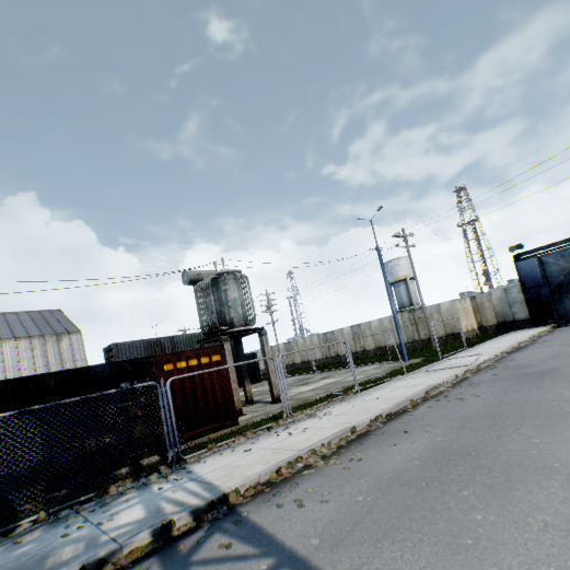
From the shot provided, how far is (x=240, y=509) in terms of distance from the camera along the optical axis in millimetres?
5599

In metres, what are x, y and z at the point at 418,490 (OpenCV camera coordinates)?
(1.95, 3.01, 4.81)

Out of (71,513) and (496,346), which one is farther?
(496,346)

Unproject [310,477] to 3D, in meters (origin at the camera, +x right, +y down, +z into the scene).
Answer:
(0.48, 3.64, 6.30)

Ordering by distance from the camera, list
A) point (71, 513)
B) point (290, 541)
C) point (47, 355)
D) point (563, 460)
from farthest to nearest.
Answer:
1. point (47, 355)
2. point (71, 513)
3. point (563, 460)
4. point (290, 541)

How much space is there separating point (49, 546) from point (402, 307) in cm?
5084

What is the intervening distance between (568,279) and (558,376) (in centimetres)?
2111

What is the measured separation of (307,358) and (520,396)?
3350 cm

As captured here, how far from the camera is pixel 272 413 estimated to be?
13515 mm

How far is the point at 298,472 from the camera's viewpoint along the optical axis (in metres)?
6.74

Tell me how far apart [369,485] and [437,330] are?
27.2 m

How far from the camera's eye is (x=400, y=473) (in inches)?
219

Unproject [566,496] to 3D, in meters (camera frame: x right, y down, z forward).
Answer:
(3.33, 2.52, 3.83)

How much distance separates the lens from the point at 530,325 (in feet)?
89.7

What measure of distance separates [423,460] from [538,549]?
9.41ft

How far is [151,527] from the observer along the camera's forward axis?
519 centimetres

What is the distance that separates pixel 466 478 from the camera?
4834 millimetres

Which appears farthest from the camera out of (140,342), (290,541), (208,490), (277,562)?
(140,342)

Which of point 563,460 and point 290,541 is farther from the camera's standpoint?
point 563,460

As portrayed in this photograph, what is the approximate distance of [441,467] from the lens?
17.7ft

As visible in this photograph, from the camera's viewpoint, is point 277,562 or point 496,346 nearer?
point 277,562

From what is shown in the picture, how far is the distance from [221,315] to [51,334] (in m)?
42.5

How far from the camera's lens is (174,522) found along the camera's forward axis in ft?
17.6
